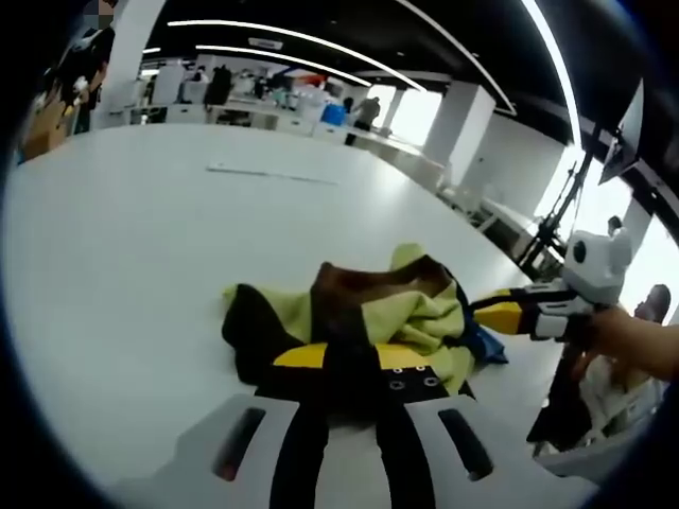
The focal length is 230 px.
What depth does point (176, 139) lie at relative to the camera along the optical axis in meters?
0.473

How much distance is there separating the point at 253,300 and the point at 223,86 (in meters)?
2.343

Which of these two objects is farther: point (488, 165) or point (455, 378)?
point (488, 165)

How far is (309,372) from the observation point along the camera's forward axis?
0.084 metres

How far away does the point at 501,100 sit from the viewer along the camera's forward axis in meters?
2.847

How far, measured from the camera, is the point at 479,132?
335.4 centimetres

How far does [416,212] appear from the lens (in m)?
0.524

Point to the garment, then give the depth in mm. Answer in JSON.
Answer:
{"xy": [371, 318], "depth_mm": 137}

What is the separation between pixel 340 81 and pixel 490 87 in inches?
158.81

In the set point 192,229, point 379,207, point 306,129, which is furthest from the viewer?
point 306,129

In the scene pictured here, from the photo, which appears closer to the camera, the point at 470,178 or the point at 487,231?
the point at 487,231

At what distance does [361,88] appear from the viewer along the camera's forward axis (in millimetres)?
5122

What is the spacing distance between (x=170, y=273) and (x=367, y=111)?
418.6 cm

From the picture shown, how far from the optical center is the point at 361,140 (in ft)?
9.114

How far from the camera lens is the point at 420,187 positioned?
816mm

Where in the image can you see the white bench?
[127,276]

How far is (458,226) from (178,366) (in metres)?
0.648

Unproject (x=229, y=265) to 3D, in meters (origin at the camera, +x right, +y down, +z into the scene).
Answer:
(-0.117, 0.014, 0.199)

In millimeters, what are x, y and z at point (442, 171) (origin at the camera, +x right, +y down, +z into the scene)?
(1442, -1228, 3112)
